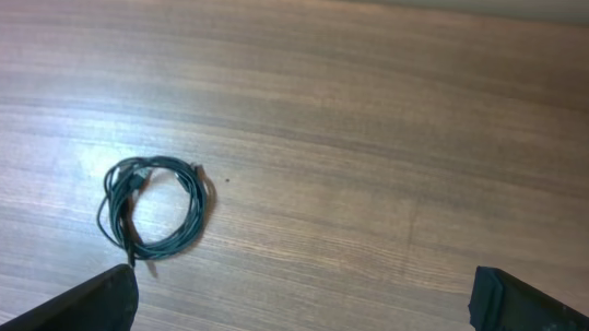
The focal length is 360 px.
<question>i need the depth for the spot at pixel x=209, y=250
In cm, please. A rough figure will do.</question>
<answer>44 centimeters.</answer>
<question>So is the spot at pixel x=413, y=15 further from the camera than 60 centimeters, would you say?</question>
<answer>Nope.</answer>
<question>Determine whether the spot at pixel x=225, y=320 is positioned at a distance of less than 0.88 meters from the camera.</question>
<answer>Yep.</answer>
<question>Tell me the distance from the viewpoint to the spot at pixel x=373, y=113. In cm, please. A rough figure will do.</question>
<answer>47 centimeters.</answer>
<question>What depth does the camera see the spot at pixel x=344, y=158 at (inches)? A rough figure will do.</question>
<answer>18 inches.</answer>
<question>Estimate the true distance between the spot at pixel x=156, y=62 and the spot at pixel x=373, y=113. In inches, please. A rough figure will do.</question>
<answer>13 inches.</answer>
